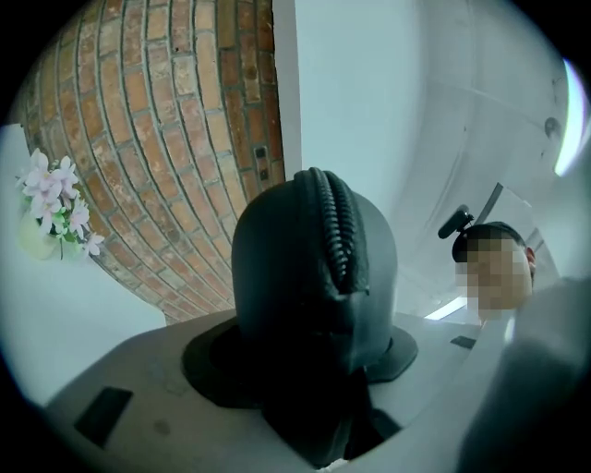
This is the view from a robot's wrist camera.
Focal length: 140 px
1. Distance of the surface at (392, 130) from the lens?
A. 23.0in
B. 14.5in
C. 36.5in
A.
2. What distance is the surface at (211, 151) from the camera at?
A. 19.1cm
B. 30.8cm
B.
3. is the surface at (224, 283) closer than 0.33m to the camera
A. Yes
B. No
B.
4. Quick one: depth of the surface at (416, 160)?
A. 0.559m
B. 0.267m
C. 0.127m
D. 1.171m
D.
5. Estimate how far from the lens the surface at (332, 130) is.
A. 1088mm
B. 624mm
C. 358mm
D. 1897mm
C.
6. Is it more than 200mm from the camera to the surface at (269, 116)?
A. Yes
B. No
A.
